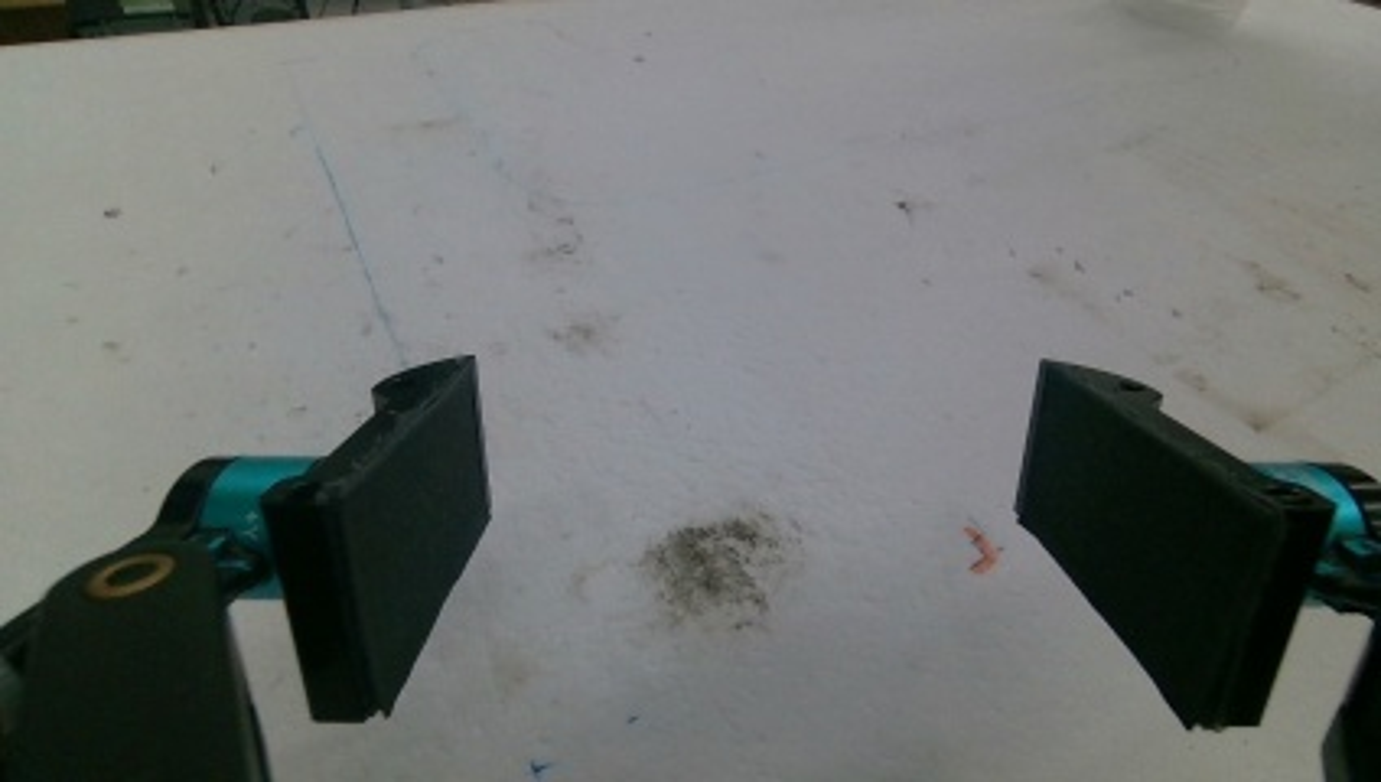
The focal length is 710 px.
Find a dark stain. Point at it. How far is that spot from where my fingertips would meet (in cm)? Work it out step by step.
Where the fingertips would meet: pixel (751, 438), depth ≈ 11.4 cm
Dark stain: pixel (718, 562), depth ≈ 14.1 cm
Ahead = object depth - fingertip depth = 14.1 - 11.4 = 2.7 cm
Right of the fingertips ≈ -0.4 cm
Down from the fingertips ≈ 2.6 cm
Straight-line distance = √(ahead² + right² + down²) = √(2.7² + (-0.4)² + 2.6²) = 3.8 cm
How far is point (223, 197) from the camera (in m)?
0.223
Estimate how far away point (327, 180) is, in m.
0.234
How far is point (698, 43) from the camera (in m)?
0.345
